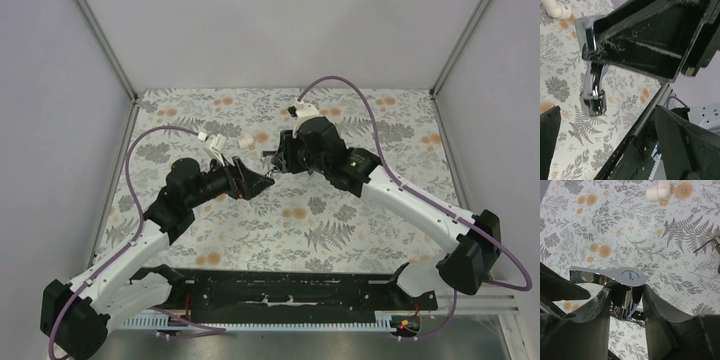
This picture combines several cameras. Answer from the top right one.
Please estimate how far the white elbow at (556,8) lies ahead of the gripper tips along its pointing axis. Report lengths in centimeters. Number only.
36.2
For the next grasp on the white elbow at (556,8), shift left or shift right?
left
